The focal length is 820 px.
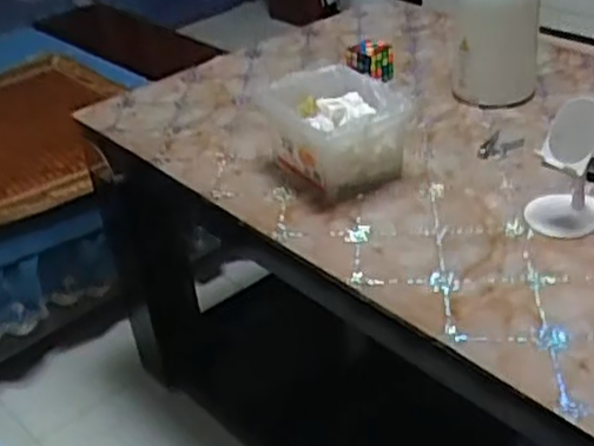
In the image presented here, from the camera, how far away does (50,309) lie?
5.843 ft

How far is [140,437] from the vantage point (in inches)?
66.16

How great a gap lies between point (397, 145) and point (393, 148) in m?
0.011

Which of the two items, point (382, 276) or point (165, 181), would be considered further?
point (165, 181)

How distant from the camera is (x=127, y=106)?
142.0cm

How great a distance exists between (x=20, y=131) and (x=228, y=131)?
0.596m

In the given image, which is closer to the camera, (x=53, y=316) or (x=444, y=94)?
(x=444, y=94)

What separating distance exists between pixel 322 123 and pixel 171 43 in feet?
3.722

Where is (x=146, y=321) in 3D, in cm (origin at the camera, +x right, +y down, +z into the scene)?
(-33.8, 22.2, 187.2)

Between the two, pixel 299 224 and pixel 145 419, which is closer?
pixel 299 224

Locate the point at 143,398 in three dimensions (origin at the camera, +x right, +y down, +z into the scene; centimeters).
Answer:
(-32.2, 36.7, 173.8)

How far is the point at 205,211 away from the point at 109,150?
24.5 cm

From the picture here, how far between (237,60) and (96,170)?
12.99 inches

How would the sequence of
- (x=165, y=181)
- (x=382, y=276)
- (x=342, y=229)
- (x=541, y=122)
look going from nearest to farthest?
1. (x=382, y=276)
2. (x=342, y=229)
3. (x=165, y=181)
4. (x=541, y=122)

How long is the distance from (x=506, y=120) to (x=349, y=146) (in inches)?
15.46

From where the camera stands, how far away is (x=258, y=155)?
49.65 inches

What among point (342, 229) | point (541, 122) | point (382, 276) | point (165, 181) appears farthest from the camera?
point (541, 122)

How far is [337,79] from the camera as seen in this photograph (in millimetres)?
1223

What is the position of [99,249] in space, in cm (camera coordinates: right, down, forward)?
(-40.9, 5.6, 173.7)

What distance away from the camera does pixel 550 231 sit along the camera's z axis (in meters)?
1.069

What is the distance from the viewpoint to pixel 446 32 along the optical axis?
5.564ft

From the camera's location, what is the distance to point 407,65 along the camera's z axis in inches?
61.05

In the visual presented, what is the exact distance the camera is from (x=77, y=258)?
1.751 meters
